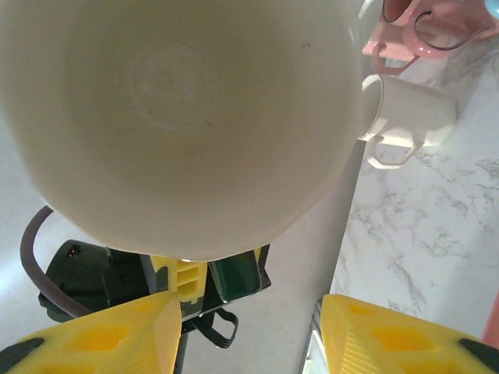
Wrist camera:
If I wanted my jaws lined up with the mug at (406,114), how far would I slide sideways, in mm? 185 to the right
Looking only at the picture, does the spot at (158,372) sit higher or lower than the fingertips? lower
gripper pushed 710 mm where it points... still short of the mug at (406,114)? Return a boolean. false
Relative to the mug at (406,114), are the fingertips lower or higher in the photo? lower
